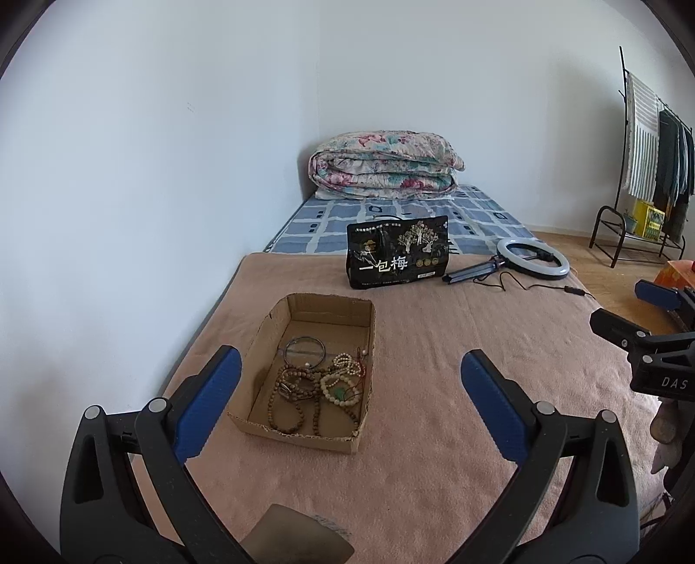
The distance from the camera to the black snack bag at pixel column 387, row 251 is five hundred seventy-five millimetres.
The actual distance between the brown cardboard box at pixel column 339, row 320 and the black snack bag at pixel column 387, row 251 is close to one hundred eighty-eight millimetres.
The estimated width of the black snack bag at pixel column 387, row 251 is one hundred forty-nine millimetres.
